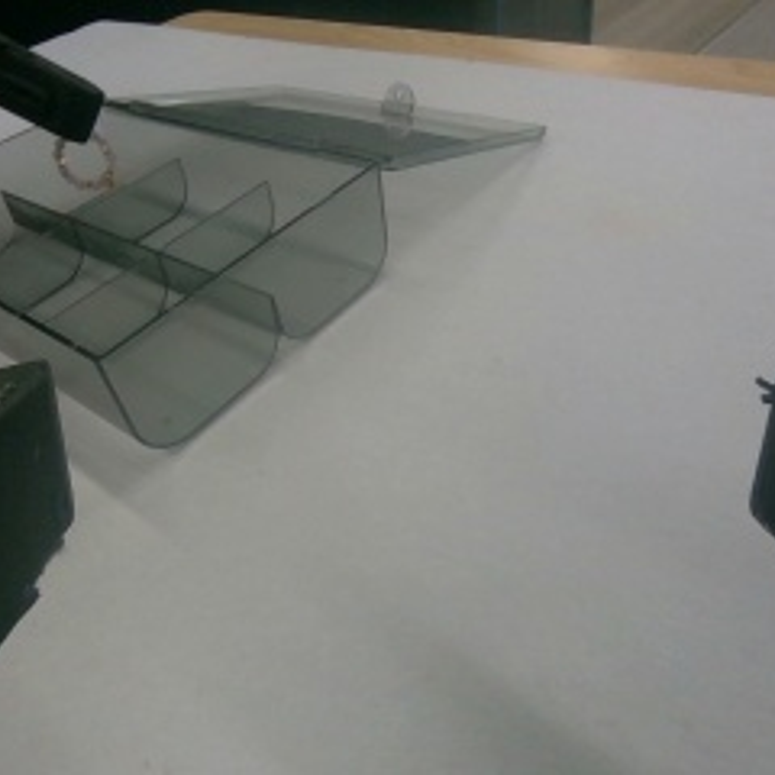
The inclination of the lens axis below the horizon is 42 degrees.
